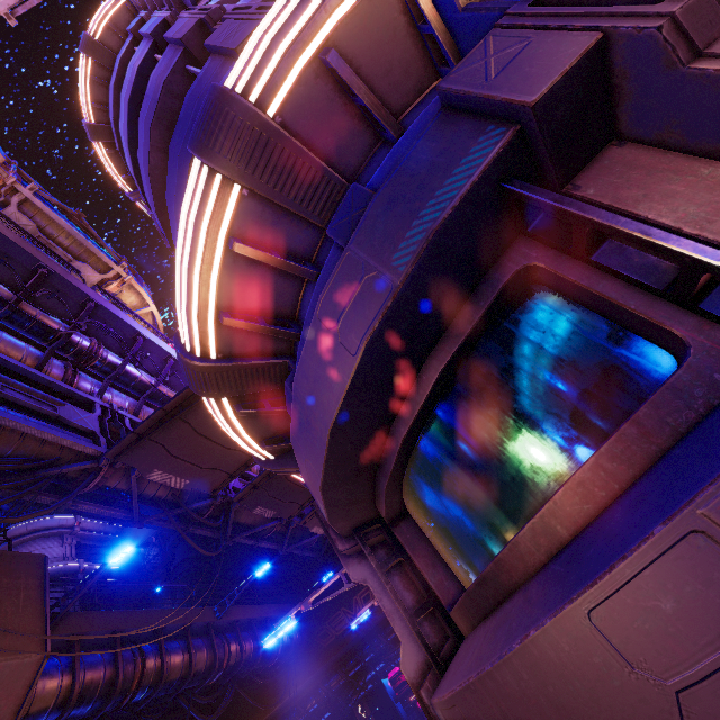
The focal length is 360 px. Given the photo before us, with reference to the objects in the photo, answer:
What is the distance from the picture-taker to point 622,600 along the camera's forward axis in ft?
4.49

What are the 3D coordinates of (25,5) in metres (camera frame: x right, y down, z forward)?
(-10.40, -11.03, 11.19)

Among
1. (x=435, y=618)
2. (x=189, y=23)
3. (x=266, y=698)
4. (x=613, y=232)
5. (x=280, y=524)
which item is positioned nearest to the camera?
(x=613, y=232)

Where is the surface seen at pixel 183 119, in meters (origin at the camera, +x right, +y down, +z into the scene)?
(-2.80, -3.82, 5.72)

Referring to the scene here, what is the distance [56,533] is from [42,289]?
104 ft

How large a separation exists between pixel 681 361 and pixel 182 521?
16.6 m

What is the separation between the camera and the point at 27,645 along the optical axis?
342 inches

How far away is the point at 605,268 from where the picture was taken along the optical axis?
203 centimetres

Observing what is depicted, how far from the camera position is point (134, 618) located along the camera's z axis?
44.3 ft

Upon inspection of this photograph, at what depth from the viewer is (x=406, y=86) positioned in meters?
3.04

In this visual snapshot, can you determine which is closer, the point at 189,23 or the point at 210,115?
the point at 210,115

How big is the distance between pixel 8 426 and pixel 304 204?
9607 mm

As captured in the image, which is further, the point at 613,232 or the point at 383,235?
the point at 383,235

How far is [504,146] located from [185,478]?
37.0 ft

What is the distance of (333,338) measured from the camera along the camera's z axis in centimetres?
273

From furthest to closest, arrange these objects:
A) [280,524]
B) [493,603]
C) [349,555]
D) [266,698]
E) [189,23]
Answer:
[266,698], [280,524], [189,23], [349,555], [493,603]

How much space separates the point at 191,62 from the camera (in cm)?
685

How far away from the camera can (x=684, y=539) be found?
1.28 meters

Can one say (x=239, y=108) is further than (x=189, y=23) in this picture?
No

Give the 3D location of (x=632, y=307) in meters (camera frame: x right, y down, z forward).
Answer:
(1.47, -0.28, 1.94)

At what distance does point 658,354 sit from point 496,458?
1.13 metres

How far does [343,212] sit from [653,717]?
314cm

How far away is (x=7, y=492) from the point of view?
9195 millimetres
